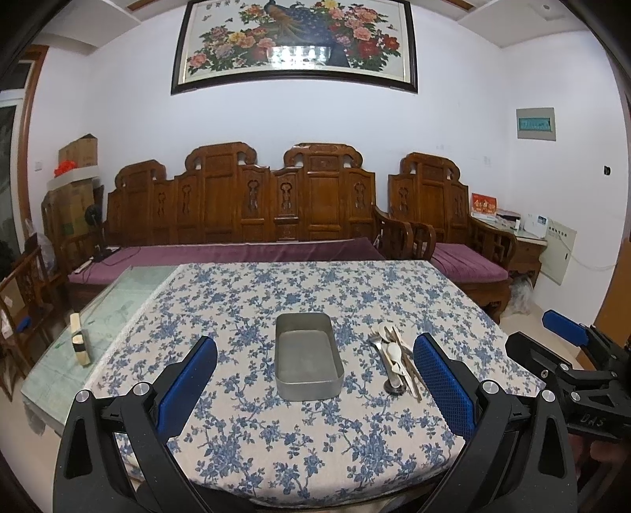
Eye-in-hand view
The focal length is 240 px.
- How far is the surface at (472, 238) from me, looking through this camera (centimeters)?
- 155.6 cm, roughly.
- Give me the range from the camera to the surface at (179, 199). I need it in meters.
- It's roughly 1.466 m from the lens.
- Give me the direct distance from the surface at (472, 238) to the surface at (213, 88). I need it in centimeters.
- That's roughly 218.7 cm.
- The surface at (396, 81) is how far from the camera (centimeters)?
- It's about 128.7 cm away.
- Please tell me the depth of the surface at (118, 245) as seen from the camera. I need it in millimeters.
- The camera is 1458 mm from the surface at (118, 245).
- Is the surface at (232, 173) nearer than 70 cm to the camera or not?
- Nope.
